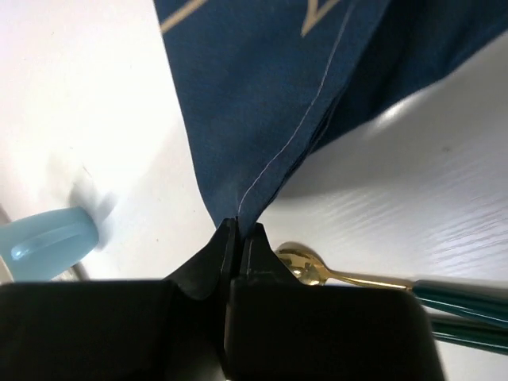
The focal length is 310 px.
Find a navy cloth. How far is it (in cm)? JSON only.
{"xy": [275, 77], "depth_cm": 17.1}
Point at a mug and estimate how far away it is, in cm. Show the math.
Location: (41, 245)
Edge pixels: (39, 214), (59, 274)
Size in the image = √((59 − 39)² + (274 − 214)²) = 63 px
True size ≈ 7.5 cm
Distance from the camera = focal length × true size ÷ size in the image = 310 × 7.5 ÷ 63 = 36.9 cm
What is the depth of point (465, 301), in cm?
16.6
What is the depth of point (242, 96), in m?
0.187
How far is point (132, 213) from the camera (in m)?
0.337
